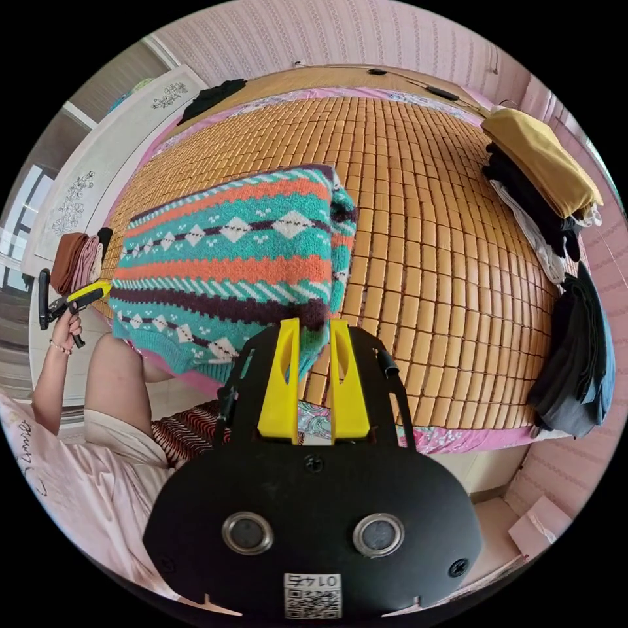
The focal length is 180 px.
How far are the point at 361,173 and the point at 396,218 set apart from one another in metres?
0.12

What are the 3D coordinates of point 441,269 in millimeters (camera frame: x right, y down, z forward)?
(181, -73, 223)

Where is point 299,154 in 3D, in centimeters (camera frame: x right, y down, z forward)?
(-3.4, -35.8, 30.1)

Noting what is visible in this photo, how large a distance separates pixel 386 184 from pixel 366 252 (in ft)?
0.49

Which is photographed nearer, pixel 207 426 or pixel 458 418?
pixel 458 418

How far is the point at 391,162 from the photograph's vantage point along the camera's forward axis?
261mm

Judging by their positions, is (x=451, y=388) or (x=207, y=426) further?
(x=207, y=426)

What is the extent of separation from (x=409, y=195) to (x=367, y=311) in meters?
0.22

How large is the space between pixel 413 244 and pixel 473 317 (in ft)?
0.46

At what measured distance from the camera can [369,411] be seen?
65 millimetres

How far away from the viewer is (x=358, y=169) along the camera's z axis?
0.883ft

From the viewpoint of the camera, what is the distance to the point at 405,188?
0.816 ft

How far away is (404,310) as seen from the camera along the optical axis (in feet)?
0.74

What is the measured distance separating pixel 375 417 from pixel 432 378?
20.3 cm

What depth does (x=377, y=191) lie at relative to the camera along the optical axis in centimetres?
25.6

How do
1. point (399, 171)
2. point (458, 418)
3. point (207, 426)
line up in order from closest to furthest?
1. point (458, 418)
2. point (399, 171)
3. point (207, 426)

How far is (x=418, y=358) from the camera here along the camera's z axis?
0.22 meters

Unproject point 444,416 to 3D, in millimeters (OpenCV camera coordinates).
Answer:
(180, 134, 199)

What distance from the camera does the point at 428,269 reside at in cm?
22.6

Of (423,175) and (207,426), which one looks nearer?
(423,175)

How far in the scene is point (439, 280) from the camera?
222 mm

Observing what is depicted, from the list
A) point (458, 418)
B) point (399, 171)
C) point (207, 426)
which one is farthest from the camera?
point (207, 426)

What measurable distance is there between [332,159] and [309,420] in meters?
0.46
